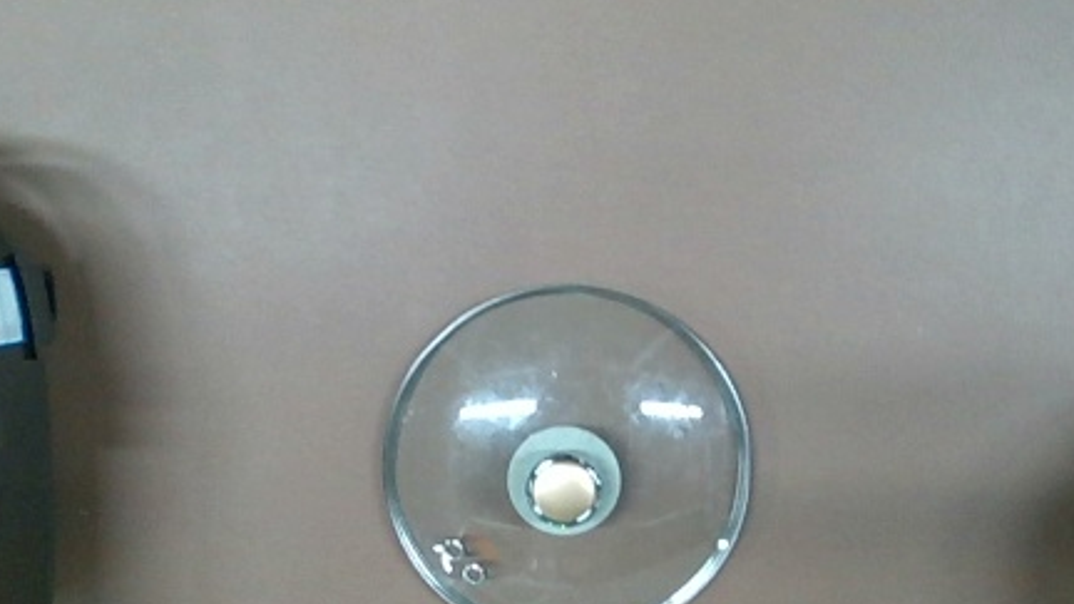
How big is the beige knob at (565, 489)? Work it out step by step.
Physical size ≈ 4.0 cm
Edge pixels: (565, 458), (565, 525)
Size in pixels = 525 − 458 = 67 px
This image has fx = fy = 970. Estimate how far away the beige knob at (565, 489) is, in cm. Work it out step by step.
Depth = focal length × physical size ÷ size in pixels = 970 × 4.0 ÷ 67 = 57.9 cm
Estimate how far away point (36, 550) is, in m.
0.597
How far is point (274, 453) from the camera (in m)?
0.650
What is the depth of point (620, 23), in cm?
60.2
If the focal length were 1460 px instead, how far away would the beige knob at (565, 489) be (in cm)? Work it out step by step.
Depth = focal length × physical size ÷ size in pixels = 1460 × 4.0 ÷ 67 = 87.2 cm
